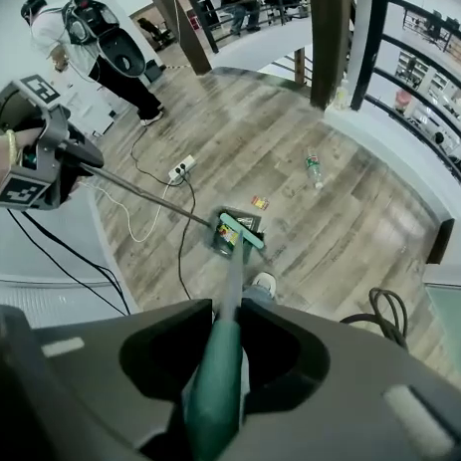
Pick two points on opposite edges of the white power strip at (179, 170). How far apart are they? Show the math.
Actual size ≈ 21.5 cm
Edge pixels: (170, 179), (193, 158)
Apparent size = sqrt((193 - 170)^2 + (179 - 158)^2) = 31 px
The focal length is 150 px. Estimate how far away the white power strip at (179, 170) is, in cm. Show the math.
Depth = focal length * actual size / apparent size = 150 * 21.5 / 31 = 104.0 cm
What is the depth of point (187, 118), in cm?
115.8
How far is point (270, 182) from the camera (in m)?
0.811
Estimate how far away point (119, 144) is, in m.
1.468
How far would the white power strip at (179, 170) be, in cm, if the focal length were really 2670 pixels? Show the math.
Depth = focal length * actual size / apparent size = 2670 * 21.5 / 31 = 1851.8 cm
